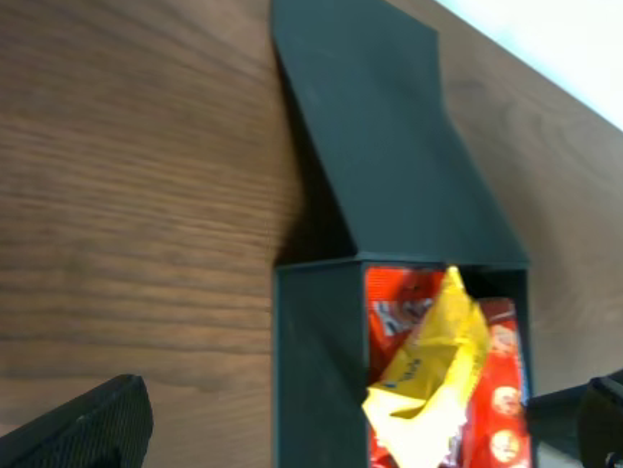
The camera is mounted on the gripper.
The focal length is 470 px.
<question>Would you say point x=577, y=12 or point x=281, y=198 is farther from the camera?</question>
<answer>Point x=577, y=12.</answer>
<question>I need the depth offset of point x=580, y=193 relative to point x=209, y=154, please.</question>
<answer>15.2 inches.</answer>
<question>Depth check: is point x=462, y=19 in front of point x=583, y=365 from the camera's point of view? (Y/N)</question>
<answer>Y.</answer>
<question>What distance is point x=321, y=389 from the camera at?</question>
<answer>10.5 inches.</answer>
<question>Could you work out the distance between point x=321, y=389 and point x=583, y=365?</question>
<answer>20.6 inches.</answer>
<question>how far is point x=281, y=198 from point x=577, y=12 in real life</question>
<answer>17.2 inches.</answer>
